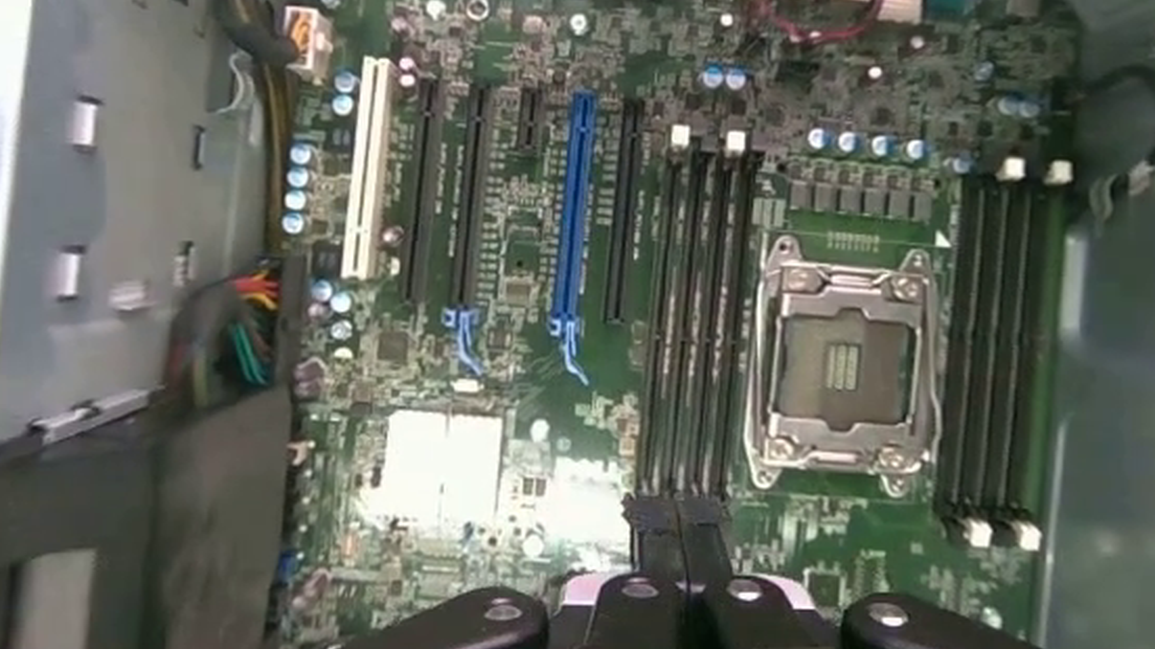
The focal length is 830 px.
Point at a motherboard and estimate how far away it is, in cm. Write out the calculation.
Pixel: (626, 248)
Edges: (308, 315), (955, 347)
Apparent size = sqrt((955 - 308)**2 + (347 - 315)**2) = 648 px
True size ~ 26.2 cm
Distance = focal length * true size / apparent size = 830 * 26.2 / 648 = 33.6 cm
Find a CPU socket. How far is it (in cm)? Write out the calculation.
Pixel: (840, 396)
Edges: (837, 470), (849, 267)
Apparent size = sqrt((849 - 837)**2 + (470 - 267)**2) = 203 px
True size ~ 8.3 cm
Distance = focal length * true size / apparent size = 830 * 8.3 / 203 = 33.9 cm
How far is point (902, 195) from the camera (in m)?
0.339
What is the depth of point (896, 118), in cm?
34.3
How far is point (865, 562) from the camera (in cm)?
34.0
